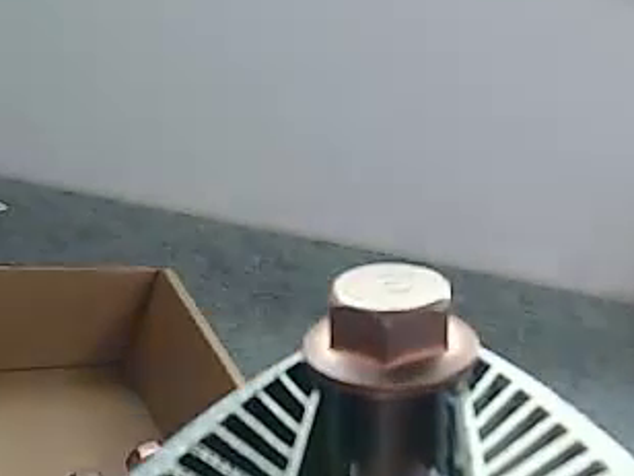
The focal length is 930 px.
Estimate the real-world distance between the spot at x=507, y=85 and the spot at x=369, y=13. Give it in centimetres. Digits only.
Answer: 10.2
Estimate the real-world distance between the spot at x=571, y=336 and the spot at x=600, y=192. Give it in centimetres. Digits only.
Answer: 10.0
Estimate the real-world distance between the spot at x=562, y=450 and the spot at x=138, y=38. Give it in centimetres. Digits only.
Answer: 41.2
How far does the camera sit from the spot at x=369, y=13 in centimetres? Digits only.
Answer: 49.7
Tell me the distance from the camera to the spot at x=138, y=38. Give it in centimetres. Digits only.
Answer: 47.6
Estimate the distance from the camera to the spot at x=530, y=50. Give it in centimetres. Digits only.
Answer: 53.5
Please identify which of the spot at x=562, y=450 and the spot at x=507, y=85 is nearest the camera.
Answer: spot at x=562, y=450
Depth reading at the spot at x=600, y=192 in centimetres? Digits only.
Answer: 61.1
